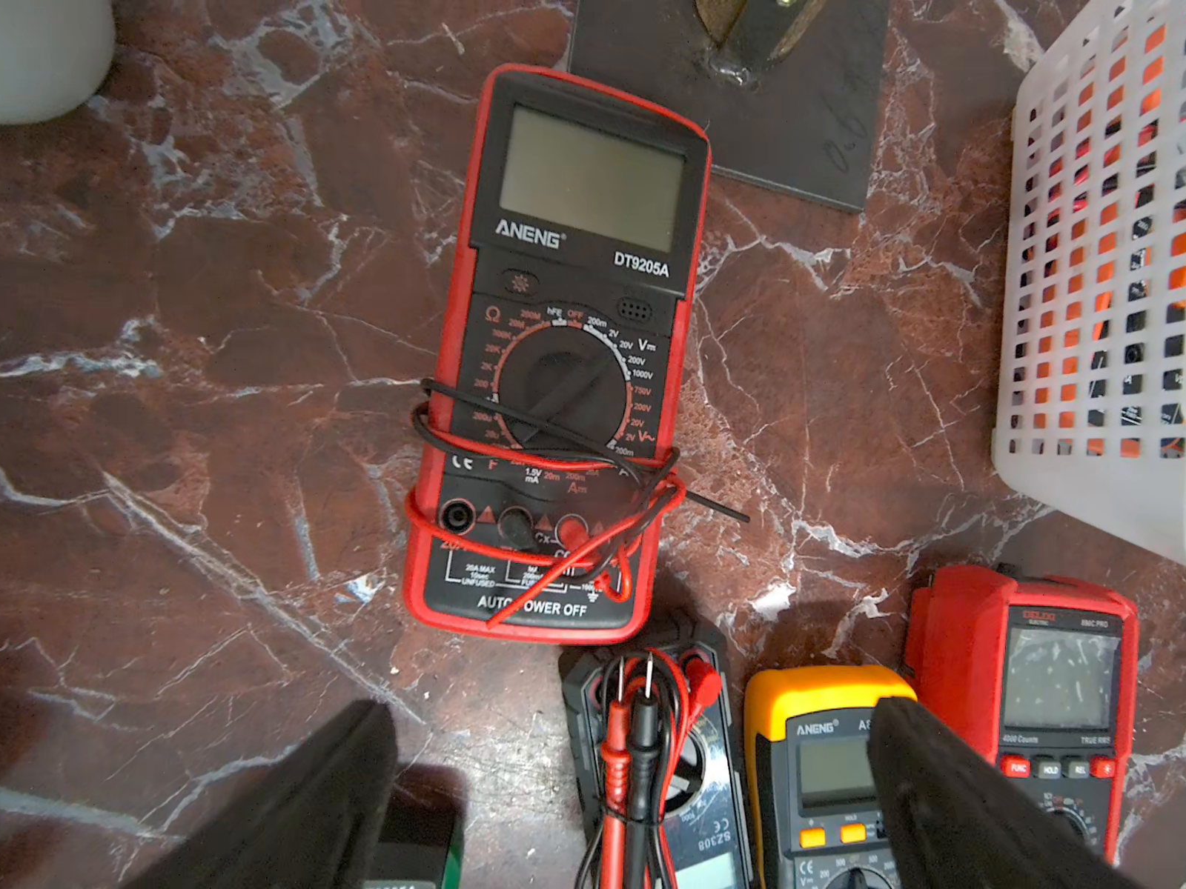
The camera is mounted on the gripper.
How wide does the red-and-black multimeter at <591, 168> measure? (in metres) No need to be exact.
0.08
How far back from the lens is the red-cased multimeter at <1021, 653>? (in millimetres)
202
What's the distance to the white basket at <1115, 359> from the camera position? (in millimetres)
182
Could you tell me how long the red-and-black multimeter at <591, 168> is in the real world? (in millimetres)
185
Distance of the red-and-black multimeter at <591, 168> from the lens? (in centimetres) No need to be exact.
18
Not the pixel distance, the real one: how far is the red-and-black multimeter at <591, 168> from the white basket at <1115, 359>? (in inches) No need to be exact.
8
